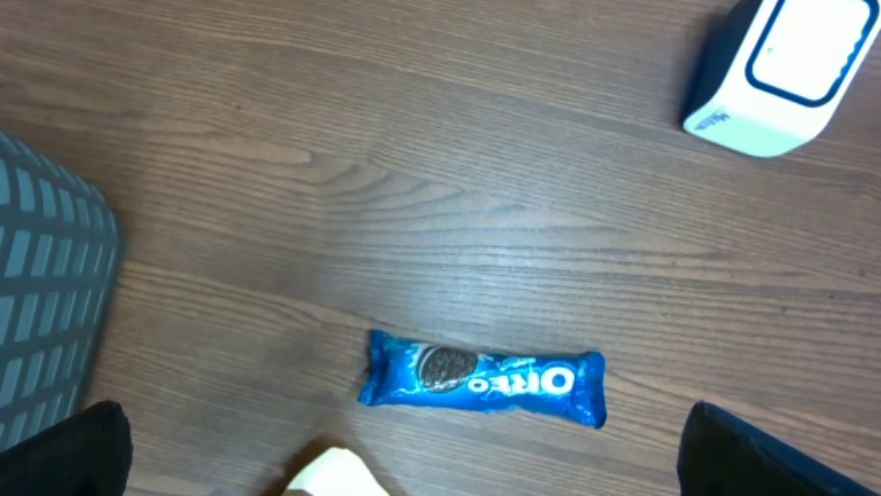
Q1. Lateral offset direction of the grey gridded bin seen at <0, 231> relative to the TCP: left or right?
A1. left

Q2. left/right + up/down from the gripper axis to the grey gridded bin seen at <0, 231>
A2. left by 7.2 inches and down by 1.0 inches

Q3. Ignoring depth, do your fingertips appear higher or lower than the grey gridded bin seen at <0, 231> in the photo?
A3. lower

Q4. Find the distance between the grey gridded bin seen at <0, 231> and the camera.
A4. about 9.4 inches

